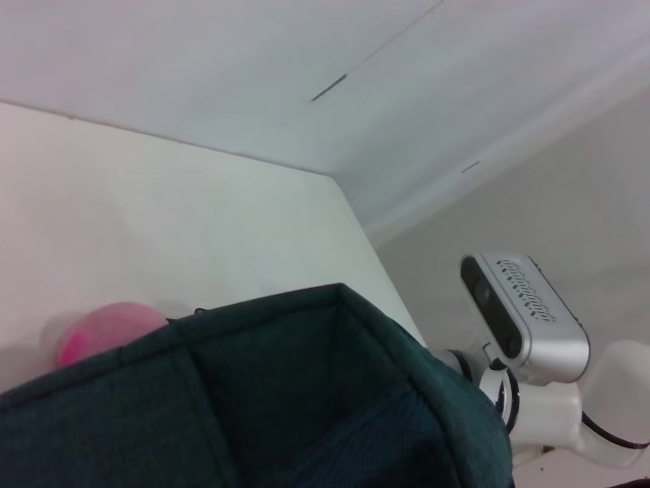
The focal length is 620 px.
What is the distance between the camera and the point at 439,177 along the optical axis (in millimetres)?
1205

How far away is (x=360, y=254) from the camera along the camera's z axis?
832 millimetres

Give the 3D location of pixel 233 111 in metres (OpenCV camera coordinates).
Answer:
(-0.078, -0.124, 0.569)

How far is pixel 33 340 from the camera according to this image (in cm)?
34.1

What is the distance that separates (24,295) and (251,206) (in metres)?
0.31

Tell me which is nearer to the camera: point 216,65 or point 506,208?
point 216,65

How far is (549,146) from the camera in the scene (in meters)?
1.39

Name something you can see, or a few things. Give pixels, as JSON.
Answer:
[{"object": "peach", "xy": [103, 329]}, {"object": "bag", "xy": [306, 408]}]

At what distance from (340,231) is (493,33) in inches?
11.79

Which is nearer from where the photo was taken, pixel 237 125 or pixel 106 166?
pixel 106 166

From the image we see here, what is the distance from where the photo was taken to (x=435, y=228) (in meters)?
1.52

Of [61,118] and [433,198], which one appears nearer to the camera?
[61,118]

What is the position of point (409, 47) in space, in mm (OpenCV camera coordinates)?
(91, -198, 617)

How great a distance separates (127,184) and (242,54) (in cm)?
13.5

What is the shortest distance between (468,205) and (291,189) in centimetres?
83.6

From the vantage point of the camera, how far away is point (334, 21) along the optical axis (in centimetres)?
50.5

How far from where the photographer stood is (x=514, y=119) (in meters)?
1.06

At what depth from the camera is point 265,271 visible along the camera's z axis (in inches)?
23.34
